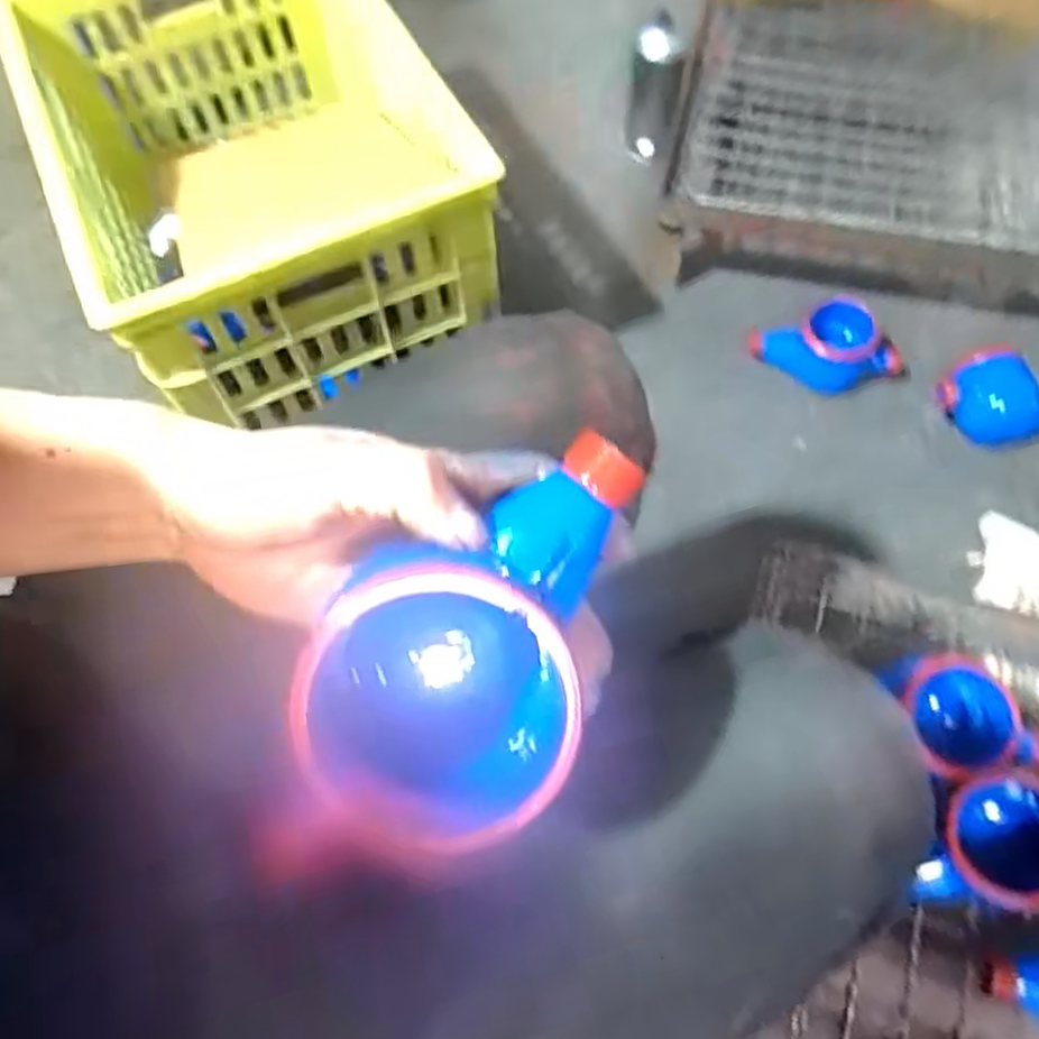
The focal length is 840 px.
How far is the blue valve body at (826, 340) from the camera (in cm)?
91.7
